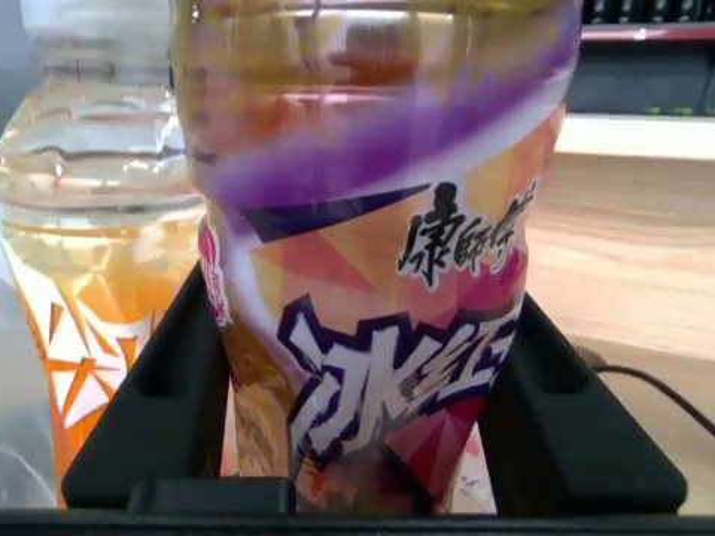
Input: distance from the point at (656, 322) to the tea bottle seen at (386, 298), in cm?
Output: 40.3
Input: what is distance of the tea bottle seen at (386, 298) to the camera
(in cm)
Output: 7.3
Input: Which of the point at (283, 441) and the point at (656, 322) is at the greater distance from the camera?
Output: point at (656, 322)
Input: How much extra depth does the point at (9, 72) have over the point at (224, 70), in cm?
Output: 27.5
